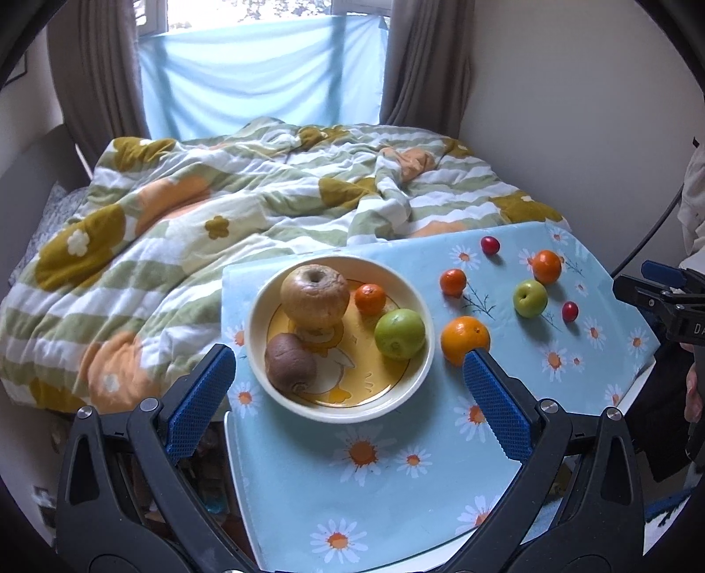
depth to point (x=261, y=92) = 1148 mm
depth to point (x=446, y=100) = 1267 mm
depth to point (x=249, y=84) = 1092 mm
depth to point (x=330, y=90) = 1259 mm
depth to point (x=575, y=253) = 440 mm
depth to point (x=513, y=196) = 772 mm
